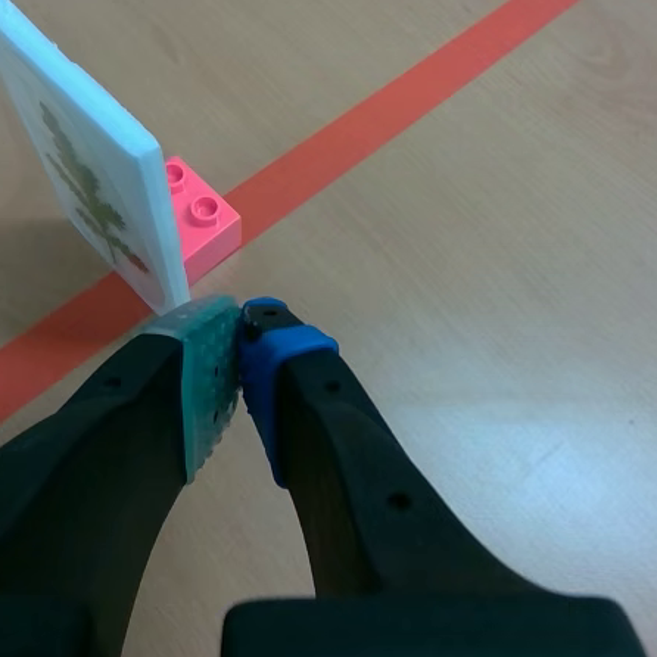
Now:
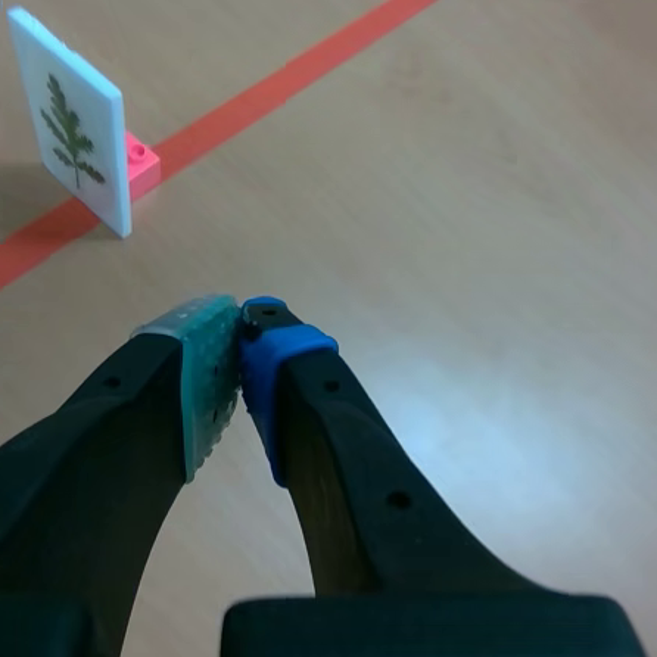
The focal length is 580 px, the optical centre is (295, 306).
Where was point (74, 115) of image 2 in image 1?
[88, 172]
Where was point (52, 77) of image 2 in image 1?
[46, 108]
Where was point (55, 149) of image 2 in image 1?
[77, 209]
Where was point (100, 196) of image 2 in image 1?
[146, 284]
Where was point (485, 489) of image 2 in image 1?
out of view
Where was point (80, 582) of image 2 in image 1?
on the gripper
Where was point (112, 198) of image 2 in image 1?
[160, 289]
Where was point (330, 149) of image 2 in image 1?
[496, 187]
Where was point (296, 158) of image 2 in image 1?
[445, 202]
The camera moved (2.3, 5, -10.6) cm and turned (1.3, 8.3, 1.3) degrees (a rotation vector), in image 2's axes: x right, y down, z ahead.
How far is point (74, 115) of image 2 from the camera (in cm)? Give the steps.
Match in image 1: (88, 172)
Lens distortion: small
With the camera's turn undone = (88, 172) rotated by (-1.3, -8.3, -1.3) degrees = (-14, 183)
Parallax in x = -14 - 74 = -88 px
Pixels from centre = -14 - 295 = -309 px
Depth = (focal length * move right - pixels from centre * move ahead) / parallax = (580 * 2.3 - (-309) * (-10.6)) / (-88) = (1334 - 3275.4) / (-88) = -1941.4 / (-88) = 22.1 cm
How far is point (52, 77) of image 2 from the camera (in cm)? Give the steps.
Match in image 1: (46, 108)
Lens distortion: small
With the camera's turn undone = (46, 108) rotated by (-1.3, -8.3, -1.3) degrees = (-63, 115)
Parallax in x = -63 - 52 = -115 px
Pixels from centre = -63 - 295 = -358 px
Depth = (focal length * move right - pixels from centre * move ahead) / parallax = (580 * 2.3 - (-358) * (-10.6)) / (-115) = (1334 - 3794.8) / (-115) = -2460.8 / (-115) = 21.4 cm
